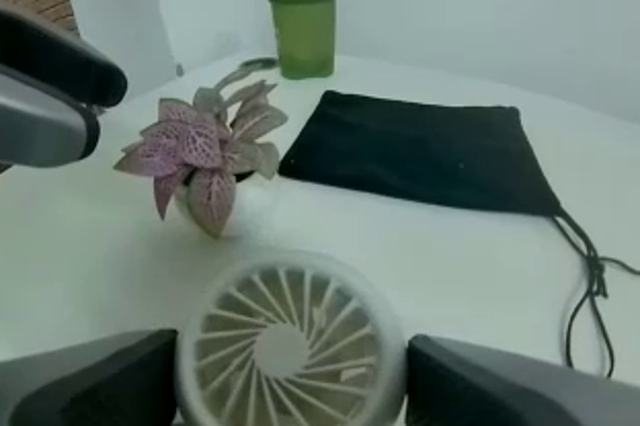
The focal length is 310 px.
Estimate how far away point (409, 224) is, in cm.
18.6
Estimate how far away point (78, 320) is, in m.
0.147
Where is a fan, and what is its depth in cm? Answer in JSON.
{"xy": [292, 347], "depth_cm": 7.6}
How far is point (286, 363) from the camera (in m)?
0.074
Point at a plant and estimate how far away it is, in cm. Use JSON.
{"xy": [197, 146], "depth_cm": 13.8}
